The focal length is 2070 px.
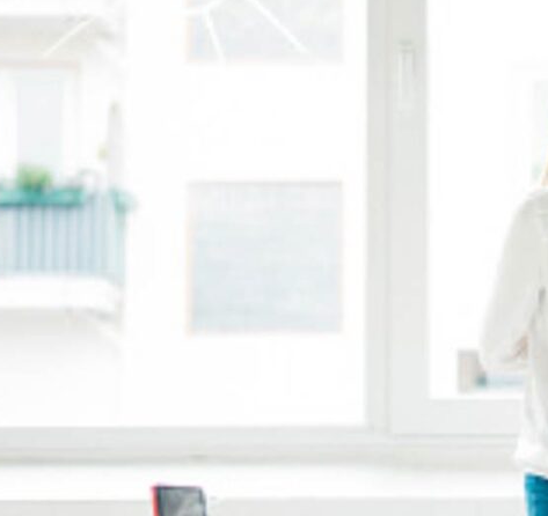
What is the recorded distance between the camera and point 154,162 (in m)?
3.93

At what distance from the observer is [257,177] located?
155 inches

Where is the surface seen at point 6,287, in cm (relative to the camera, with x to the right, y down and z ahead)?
(-50, 6, 387)

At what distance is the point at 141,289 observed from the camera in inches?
153

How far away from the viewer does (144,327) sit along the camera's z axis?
153 inches

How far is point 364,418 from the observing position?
3.91m

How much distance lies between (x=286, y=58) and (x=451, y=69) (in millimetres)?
313

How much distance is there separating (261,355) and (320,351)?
0.12 meters

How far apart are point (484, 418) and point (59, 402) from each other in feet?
2.63

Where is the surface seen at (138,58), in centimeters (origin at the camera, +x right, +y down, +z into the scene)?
(-25, -38, 393)

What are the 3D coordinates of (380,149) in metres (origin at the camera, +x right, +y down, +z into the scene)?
(0.20, -0.20, 3.91)

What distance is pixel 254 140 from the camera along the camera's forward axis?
3930 millimetres

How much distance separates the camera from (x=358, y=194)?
13.0ft

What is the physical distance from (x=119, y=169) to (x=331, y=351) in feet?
1.72

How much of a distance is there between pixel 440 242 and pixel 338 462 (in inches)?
18.1

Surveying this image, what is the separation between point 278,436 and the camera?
153 inches

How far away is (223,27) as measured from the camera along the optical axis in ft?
12.9

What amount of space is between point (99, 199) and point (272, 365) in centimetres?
45
